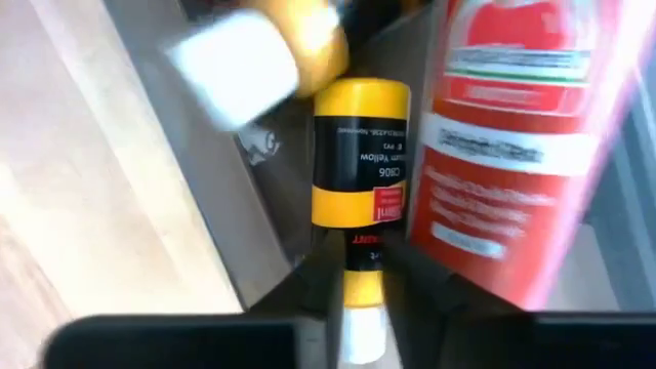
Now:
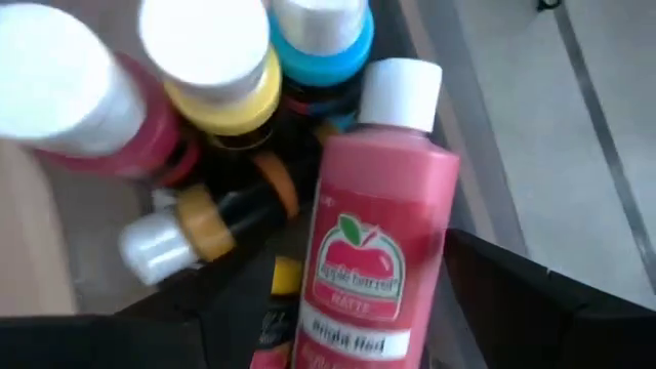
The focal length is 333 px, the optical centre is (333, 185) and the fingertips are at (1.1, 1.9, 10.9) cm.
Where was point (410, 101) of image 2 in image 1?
out of view
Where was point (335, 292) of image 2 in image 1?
[479, 84]
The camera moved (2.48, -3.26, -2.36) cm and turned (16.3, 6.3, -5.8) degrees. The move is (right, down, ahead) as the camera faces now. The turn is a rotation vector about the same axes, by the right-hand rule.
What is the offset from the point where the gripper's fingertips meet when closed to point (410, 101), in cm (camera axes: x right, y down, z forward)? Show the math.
Same point in image 1: out of view, so can't triangulate
Estimated depth ≈ 10.5 cm
Right of the camera = (x − centre x) × depth ÷ focal length = (410 − 333) × 10.5 ÷ 333 = 2.4 cm
Down from the camera = (y − centre y) × depth ÷ focal length = (101 − 185) × 10.5 ÷ 333 = -2.6 cm
Offset = (right, down, depth) − fingertips = (2.4, -2.6, 10.5) − (1.1, 1.9, 10.9) = (1.3, -4.5, -0.4) cm
Is that point where the fingertips would close? no
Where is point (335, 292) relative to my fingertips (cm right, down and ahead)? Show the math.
Same point in image 1: (479, 84)
Lens distortion: small
With the camera's turn undone = (479, 84) rotated by (-16.3, -6.3, 5.8) degrees = (437, 196)
Parallax in x = 437 − 335 = 102 px
Pixels from centre = 437 − 333 = 104 px
Depth = (focal length × move right − pixels from centre × move ahead) ÷ parallax = (333 × 2.48 − 104 × (-2.36)) ÷ 102 = (825.84 − (-245.44)) ÷ 102 = 1071.28 ÷ 102 = 10.5 cm
Right of the camera = (x − centre x) × depth ÷ focal length = (335 − 333) × 10.5 ÷ 333 = 0.1 cm
Down from the camera = (y − centre y) × depth ÷ focal length = (292 − 185) × 10.5 ÷ 333 = 3.4 cm
Offset = (right, down, depth) − fingertips = (0.1, 3.4, 10.5) − (1.1, 1.9, 10.9) = (-1.0, 1.5, -0.4) cm
Is that point where the fingertips would close? maybe
